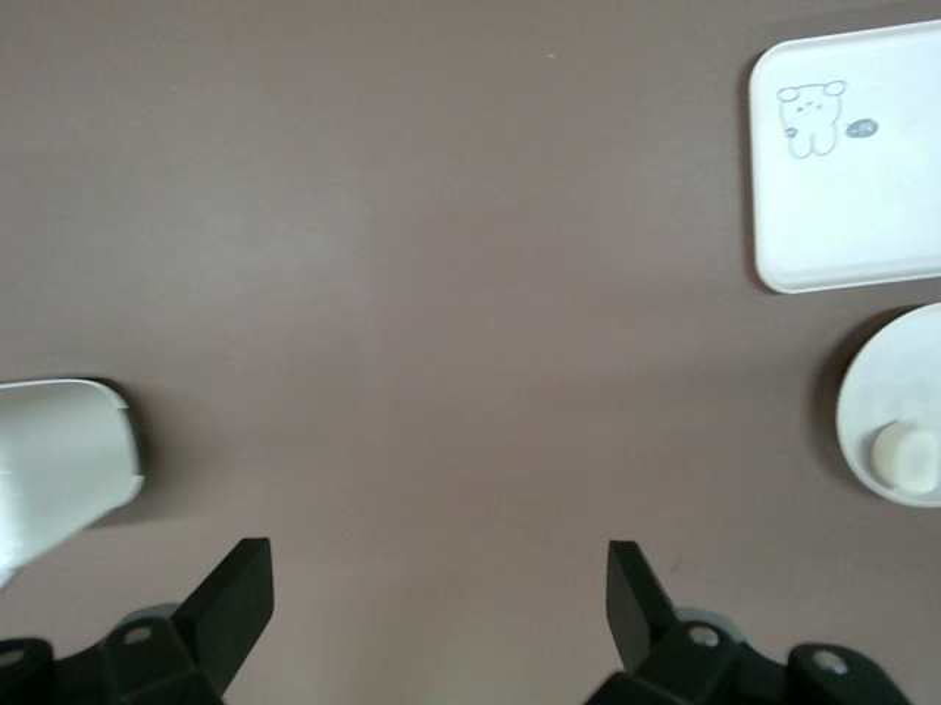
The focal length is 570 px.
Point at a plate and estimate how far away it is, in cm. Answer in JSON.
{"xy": [882, 394], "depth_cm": 55.0}
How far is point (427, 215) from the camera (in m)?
0.534
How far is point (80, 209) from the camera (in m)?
0.538
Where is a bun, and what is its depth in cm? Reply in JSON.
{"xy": [904, 457], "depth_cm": 52.4}
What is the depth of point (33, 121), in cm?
52.5
